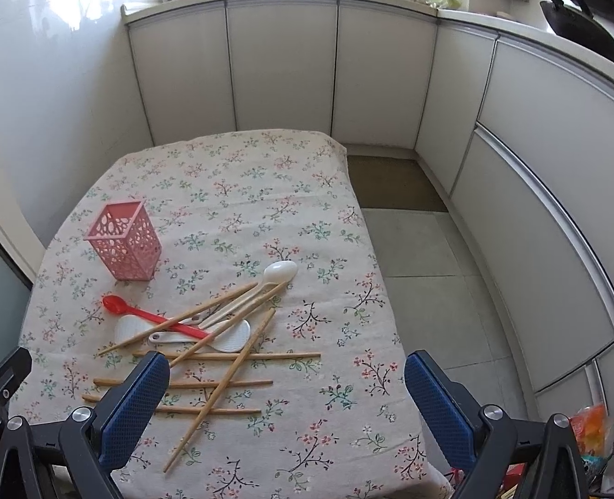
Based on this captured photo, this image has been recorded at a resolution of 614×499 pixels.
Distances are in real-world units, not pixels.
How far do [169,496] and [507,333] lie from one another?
0.88 m

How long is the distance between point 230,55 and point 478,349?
1.29 metres

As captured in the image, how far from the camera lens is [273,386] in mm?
290

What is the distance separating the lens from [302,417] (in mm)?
268

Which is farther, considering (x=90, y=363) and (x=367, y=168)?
(x=367, y=168)

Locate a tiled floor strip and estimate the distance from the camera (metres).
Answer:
[426, 257], 0.874 metres

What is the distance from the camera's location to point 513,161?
587mm

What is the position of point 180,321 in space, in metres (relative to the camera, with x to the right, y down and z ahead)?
(-0.165, 0.093, 0.335)

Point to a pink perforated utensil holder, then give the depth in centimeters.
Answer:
[124, 247], 32.2 centimeters

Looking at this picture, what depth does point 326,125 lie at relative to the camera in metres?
1.14

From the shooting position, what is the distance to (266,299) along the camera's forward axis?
360mm

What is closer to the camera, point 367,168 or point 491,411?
point 491,411

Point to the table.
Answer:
(251, 160)

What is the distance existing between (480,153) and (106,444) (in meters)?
0.98

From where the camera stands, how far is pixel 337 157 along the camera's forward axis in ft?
2.13

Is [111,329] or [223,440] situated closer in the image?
[223,440]

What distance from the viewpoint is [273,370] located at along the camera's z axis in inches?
11.97

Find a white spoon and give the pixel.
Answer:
(281, 273)

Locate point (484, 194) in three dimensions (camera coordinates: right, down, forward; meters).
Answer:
(0.555, -0.181, 0.747)

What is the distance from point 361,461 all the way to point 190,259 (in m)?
0.36

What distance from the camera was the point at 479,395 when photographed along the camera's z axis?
55.9cm

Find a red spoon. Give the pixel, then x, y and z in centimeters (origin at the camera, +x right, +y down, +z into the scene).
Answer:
[146,314], at (-21.6, 8.5, 32.9)
